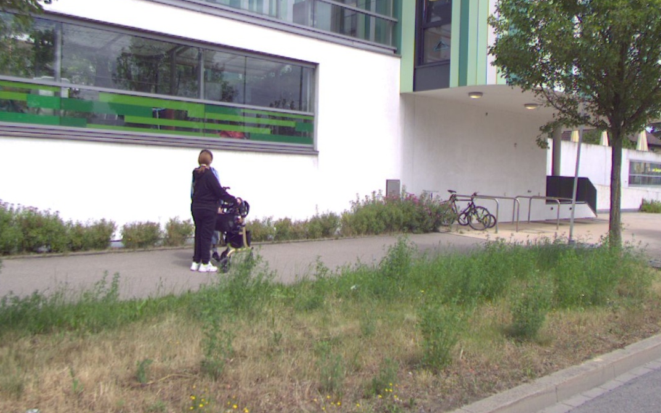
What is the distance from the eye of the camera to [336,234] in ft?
43.2

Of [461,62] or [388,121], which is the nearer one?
[461,62]

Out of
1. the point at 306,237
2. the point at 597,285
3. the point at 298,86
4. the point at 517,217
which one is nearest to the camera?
the point at 597,285

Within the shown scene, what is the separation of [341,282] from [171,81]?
8185 millimetres

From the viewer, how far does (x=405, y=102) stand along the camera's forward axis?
16905mm

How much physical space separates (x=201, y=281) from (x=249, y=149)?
5.98 meters

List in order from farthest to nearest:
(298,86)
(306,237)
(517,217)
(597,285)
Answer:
(517,217) → (298,86) → (306,237) → (597,285)

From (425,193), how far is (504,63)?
6.32 meters

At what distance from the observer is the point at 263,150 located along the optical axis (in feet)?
44.6

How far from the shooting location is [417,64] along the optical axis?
16382 mm

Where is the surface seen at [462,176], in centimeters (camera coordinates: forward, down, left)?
(1889, -88, -398)

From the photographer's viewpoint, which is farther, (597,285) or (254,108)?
(254,108)

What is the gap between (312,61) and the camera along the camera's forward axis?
14.6m

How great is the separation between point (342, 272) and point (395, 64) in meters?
9.83

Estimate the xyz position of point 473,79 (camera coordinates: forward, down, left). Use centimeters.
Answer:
(1520, -299, -347)

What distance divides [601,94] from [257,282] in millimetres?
6382

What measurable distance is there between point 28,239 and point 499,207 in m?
15.3

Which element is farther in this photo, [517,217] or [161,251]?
[517,217]

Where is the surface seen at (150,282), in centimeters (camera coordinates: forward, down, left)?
(730, 88, 219)

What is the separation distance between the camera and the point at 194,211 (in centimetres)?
857

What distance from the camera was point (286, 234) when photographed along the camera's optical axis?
1216cm

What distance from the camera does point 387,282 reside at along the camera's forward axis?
696cm

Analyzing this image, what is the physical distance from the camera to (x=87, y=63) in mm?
15077
